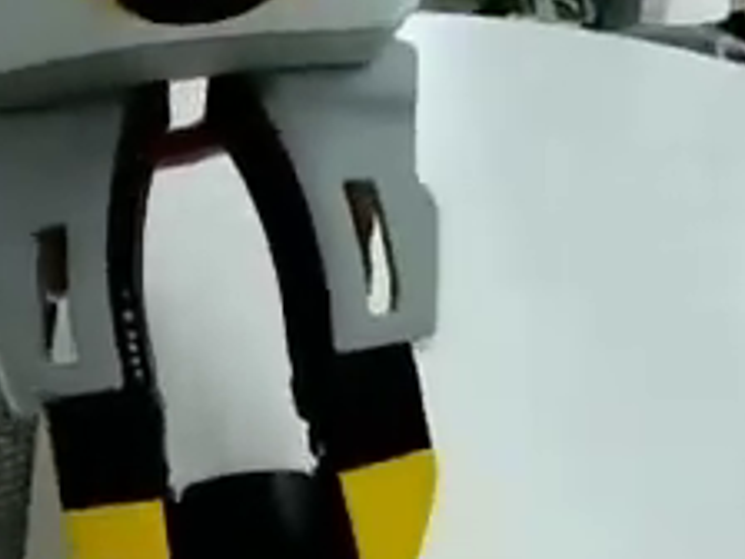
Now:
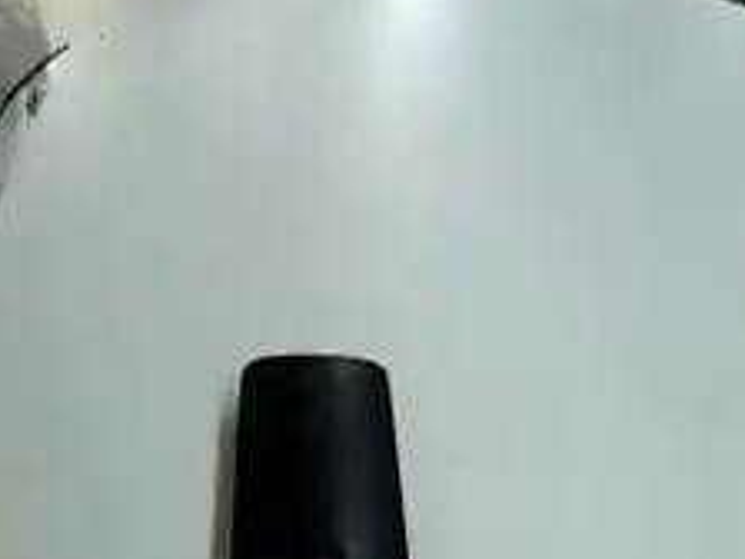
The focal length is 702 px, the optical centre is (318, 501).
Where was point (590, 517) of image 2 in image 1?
out of view
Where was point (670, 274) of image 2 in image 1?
[672, 330]
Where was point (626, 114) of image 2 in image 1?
[607, 176]
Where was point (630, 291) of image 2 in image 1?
[640, 350]
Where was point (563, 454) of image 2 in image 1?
[607, 510]
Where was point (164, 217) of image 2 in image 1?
[197, 309]
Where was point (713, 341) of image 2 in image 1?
[719, 389]
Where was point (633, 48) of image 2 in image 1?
[600, 106]
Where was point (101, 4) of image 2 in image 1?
hidden
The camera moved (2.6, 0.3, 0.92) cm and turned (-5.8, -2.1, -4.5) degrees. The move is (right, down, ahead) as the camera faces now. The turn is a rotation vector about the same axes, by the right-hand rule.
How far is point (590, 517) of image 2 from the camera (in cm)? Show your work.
In image 1: out of view, so can't triangulate
Estimated depth ≈ 17.1 cm
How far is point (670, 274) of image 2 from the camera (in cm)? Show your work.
In image 1: (672, 330)
Lens distortion: too large to triangulate
Estimated depth ≈ 22.9 cm
